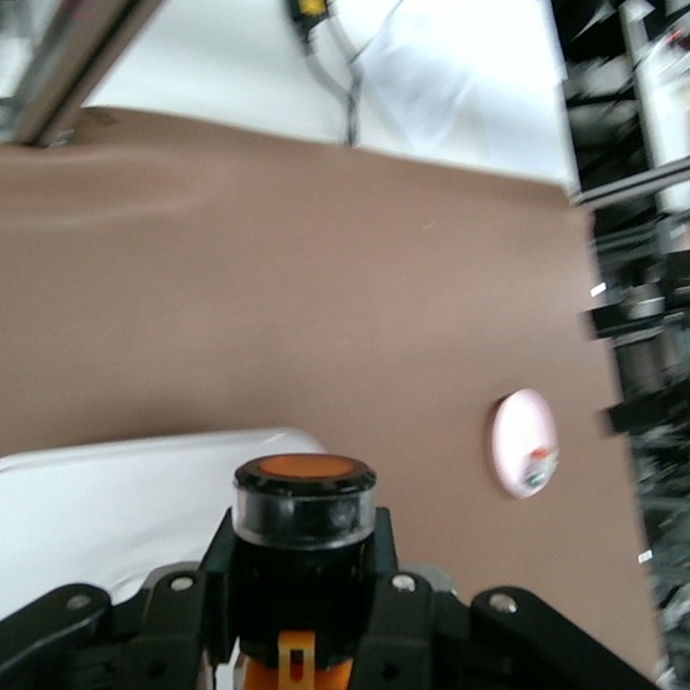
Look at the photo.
<question>For my lab report, what is the width of the switch?
(1) 6cm (2) 9cm (3) 2cm (4) 3cm</question>
<answer>4</answer>
<question>What's the range from the camera to the box?
(1) 21cm (2) 62cm (3) 37cm</question>
<answer>3</answer>
<question>Work out how far the switch @ (303, 527) is from the box @ (43, 527).
(1) 31cm (2) 46cm</question>
<answer>1</answer>
<question>Please report the distance between the lens and the switch.
(1) 3cm (2) 6cm (3) 2cm (4) 12cm</question>
<answer>4</answer>
